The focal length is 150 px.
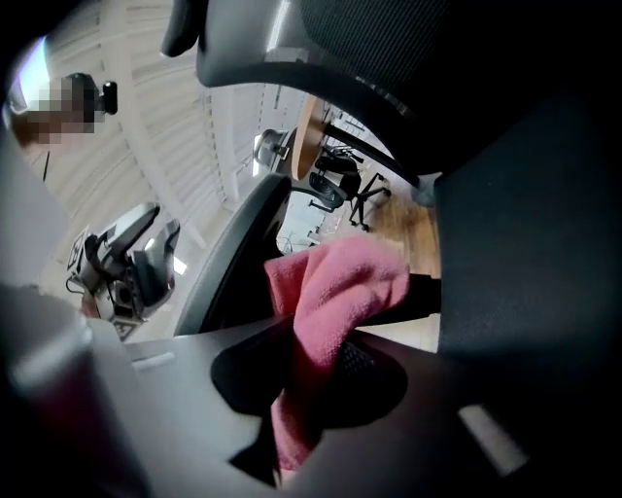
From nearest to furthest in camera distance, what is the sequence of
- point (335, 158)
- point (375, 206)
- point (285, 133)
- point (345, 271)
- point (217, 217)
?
point (345, 271) < point (285, 133) < point (335, 158) < point (375, 206) < point (217, 217)

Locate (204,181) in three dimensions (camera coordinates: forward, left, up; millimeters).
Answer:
(2675, 2379, 1393)

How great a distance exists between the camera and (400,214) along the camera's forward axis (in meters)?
0.947

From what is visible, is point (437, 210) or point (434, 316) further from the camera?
point (434, 316)

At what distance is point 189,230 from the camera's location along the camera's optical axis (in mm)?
2483

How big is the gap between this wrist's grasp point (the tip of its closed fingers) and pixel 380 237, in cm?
114.0

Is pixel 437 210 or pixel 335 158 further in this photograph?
pixel 335 158

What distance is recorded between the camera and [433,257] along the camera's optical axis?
0.571m

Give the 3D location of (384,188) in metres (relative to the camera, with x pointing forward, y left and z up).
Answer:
(1.174, -0.639, 0.496)

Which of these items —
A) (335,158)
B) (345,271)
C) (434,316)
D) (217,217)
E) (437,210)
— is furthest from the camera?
(217,217)

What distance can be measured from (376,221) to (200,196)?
357.4 centimetres

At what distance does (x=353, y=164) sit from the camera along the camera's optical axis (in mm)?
1158

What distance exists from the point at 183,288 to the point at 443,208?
4225 millimetres

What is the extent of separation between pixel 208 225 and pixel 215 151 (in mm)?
1965

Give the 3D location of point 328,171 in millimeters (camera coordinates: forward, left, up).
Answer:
(1128, -131, 597)

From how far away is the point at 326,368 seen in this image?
0.234 ft

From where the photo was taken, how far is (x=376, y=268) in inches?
3.55

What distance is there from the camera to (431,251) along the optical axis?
599 mm

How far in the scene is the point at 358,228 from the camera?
5.252ft

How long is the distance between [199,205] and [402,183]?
3.833 metres

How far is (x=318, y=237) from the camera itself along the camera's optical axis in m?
3.866

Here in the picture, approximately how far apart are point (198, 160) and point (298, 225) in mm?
2934

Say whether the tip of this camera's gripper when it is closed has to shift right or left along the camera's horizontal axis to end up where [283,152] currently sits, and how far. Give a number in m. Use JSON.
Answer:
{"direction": "left", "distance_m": 0.202}

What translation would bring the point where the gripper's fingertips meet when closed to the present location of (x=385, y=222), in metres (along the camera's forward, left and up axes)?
(1.005, -0.602, 0.232)

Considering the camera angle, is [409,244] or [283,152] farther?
[283,152]

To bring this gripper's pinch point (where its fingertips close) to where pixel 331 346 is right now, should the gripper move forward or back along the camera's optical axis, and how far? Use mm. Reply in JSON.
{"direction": "back", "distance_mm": 34}

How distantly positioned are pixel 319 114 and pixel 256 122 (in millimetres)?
4473
